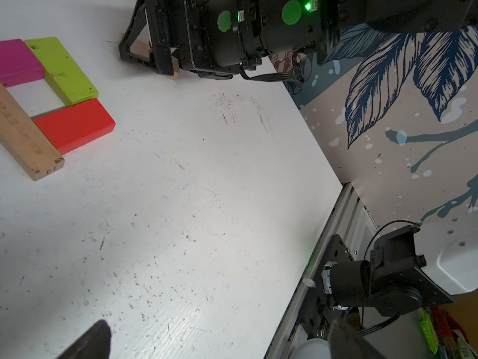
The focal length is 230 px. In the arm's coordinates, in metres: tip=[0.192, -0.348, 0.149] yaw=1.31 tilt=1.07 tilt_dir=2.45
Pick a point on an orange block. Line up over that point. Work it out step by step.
Orange block: pixel (75, 125)
Where the gripper would land: (120, 324)
Offset right in the image: about -0.071 m
Offset up in the image: about 0.151 m
Image right, in the arm's axes = (cos(yaw), sin(yaw)) = (cos(1.31), sin(1.31)) = (0.258, 0.966)
Image up, in the arm's axes = (-sin(yaw), cos(yaw)) = (-0.966, 0.258)
Move = offset right * image right + offset up * image up = -0.071 * (0.258, 0.966) + 0.151 * (-0.966, 0.258) = (-0.164, -0.030) m
Target = tip + move = (0.192, -0.348) + (-0.164, -0.030) = (0.028, -0.378) m
Distance to move = sqrt((-0.164)^2 + (-0.030)^2) = 0.167 m
Lined up before the move (within 0.02 m)? 0.167 >= 0.02, so no
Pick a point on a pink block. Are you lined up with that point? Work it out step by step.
Pink block: pixel (5, 61)
Where the gripper would land: (120, 324)
Offset right in the image: about -0.130 m
Offset up in the image: about 0.182 m
Image right, in the arm's axes = (cos(yaw), sin(yaw)) = (cos(1.31), sin(1.31)) = (0.258, 0.966)
Image up, in the arm's axes = (-sin(yaw), cos(yaw)) = (-0.966, 0.258)
Move = offset right * image right + offset up * image up = -0.130 * (0.258, 0.966) + 0.182 * (-0.966, 0.258) = (-0.209, -0.079) m
Target = tip + move = (0.192, -0.348) + (-0.209, -0.079) = (-0.017, -0.427) m
Distance to move = sqrt((-0.209)^2 + (-0.079)^2) = 0.223 m
Lined up (within 0.02 m)? 0.223 >= 0.02, so no
